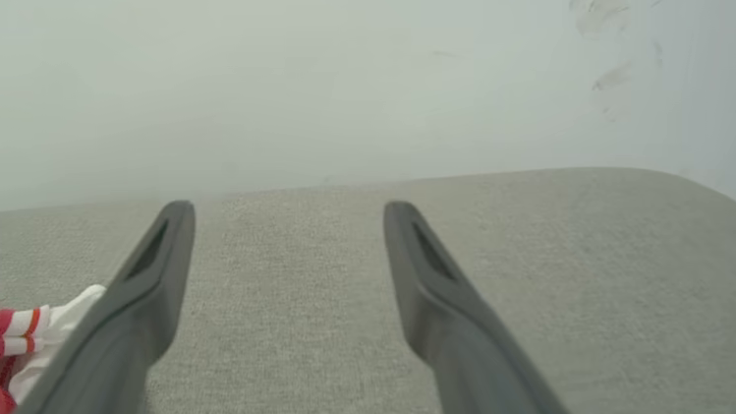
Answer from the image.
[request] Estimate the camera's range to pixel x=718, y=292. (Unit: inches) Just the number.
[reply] 12.3
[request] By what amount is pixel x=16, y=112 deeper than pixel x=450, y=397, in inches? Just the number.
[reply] 18.7
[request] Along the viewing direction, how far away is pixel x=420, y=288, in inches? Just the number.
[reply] 3.3
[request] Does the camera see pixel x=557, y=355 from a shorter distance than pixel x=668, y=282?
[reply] yes
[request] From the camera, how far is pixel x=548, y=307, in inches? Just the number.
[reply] 11.6
